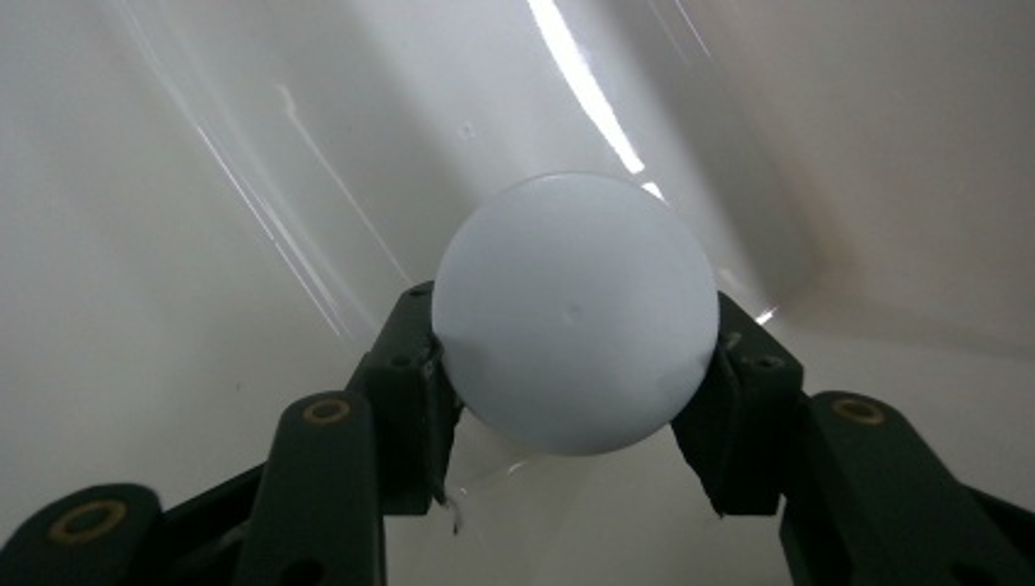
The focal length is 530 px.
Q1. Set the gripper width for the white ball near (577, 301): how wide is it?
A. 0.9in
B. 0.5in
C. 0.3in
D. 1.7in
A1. D

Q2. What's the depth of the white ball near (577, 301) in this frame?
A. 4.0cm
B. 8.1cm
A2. B

